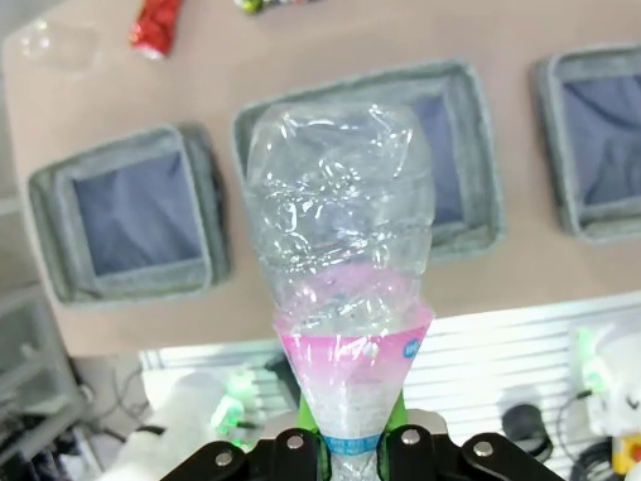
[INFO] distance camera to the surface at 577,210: 528 millimeters
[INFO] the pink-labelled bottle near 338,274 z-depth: 108 millimeters
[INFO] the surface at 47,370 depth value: 1761 millimeters
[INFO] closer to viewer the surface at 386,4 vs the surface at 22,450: The surface at 386,4
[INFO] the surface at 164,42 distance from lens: 571 millimeters
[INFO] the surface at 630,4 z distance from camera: 464 millimeters
